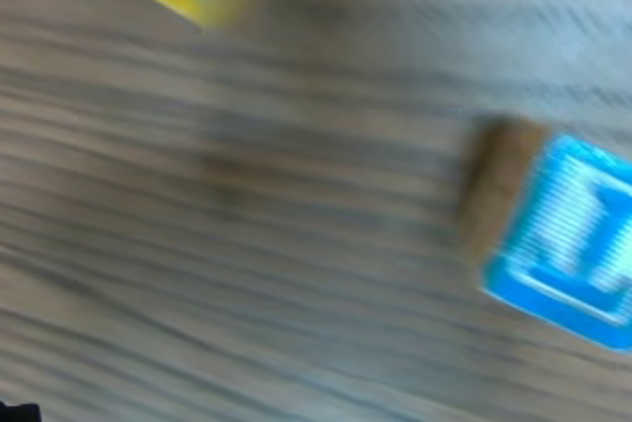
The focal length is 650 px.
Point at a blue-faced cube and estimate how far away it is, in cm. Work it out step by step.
Location: (583, 228)
Endpoints: (539, 316), (613, 154)
Apparent span = sqrt((613 - 539)**2 + (316 - 154)**2) = 178 px
Actual span ~ 2.9 cm
Distance = focal length * actual span / apparent span = 650 * 2.9 / 178 = 10.6 cm
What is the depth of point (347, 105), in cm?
13.3
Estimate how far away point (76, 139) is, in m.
0.139
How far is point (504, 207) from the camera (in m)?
0.116
